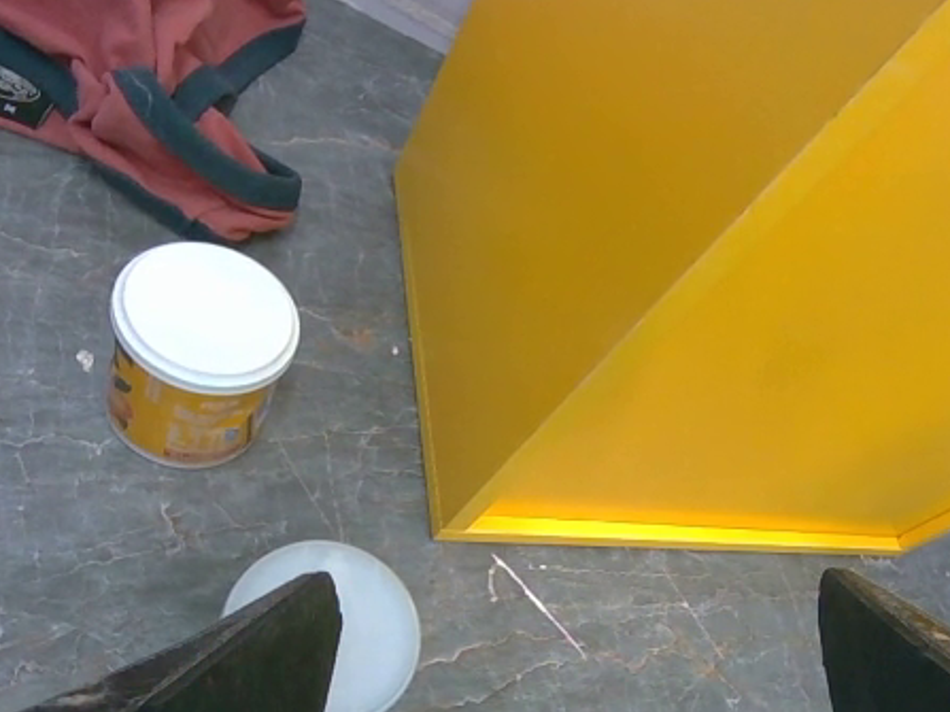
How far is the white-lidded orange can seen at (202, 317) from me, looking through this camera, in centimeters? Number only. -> 31.0
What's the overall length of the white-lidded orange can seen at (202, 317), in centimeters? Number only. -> 9.2
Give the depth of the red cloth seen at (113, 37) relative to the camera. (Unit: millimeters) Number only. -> 373
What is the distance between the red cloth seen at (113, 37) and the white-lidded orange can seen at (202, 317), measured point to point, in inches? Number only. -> 6.7
